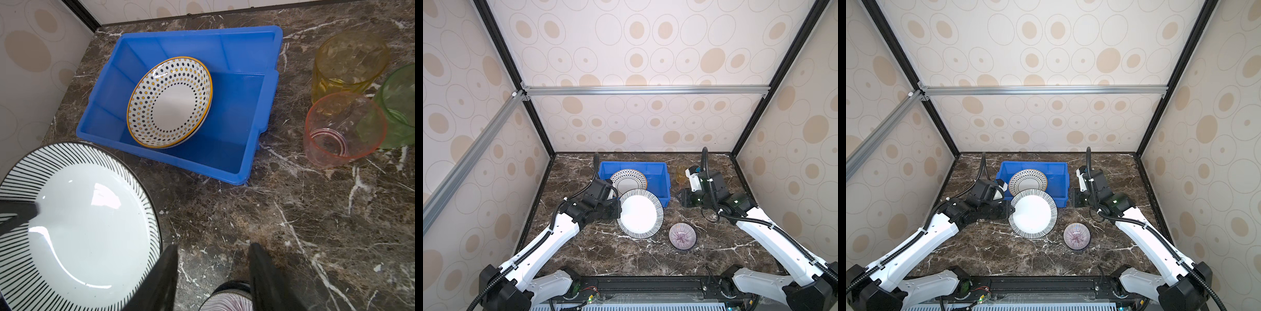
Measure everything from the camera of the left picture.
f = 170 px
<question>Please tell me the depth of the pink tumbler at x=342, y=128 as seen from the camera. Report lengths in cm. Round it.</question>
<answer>28 centimeters.</answer>
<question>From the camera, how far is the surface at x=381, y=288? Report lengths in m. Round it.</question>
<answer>0.22 meters.</answer>
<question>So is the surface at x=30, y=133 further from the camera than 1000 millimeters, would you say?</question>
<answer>Nope.</answer>
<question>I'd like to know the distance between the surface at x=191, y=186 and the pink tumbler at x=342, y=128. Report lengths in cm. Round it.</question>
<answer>28 centimeters.</answer>
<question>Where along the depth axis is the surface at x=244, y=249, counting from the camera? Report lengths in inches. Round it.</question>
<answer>11 inches.</answer>
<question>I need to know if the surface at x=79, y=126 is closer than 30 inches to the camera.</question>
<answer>Yep.</answer>
